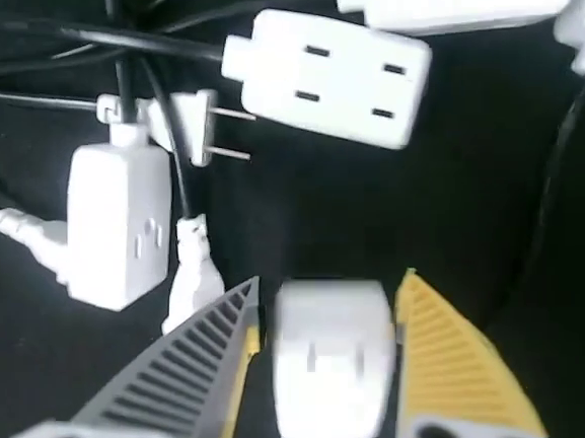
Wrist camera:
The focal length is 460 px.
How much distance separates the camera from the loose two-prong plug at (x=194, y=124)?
144 mm
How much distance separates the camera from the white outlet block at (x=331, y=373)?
113 mm
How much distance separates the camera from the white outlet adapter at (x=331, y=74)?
125 mm
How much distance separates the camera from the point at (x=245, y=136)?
153 mm
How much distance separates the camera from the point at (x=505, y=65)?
140 mm
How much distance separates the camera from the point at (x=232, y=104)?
152 mm
